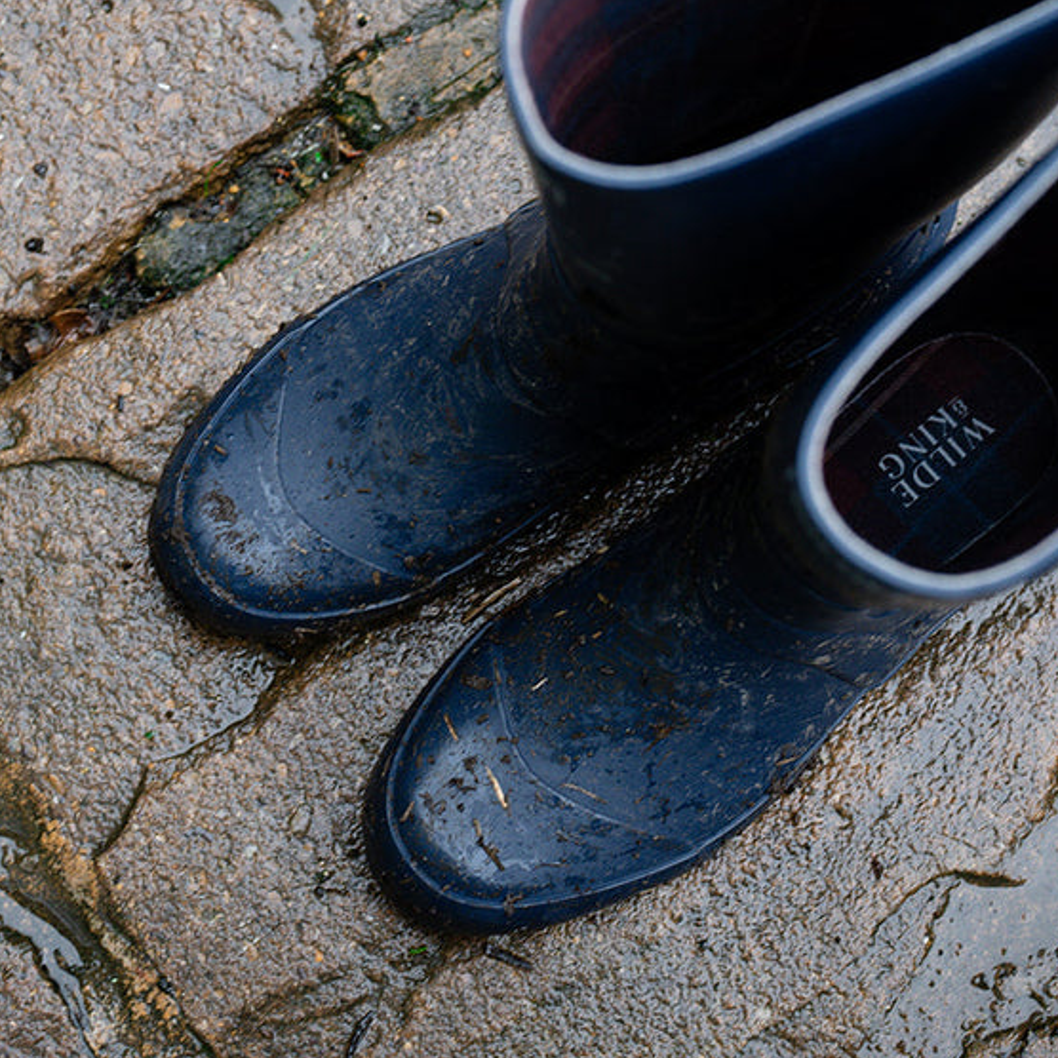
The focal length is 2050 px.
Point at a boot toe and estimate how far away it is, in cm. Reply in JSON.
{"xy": [352, 457], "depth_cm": 58.7}
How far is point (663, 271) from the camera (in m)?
0.50
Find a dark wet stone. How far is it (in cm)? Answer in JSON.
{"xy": [210, 229], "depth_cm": 65.9}
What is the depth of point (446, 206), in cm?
66.0
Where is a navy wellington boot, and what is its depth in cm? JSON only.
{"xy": [714, 145], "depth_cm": 55.1}
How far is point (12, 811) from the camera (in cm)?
61.0
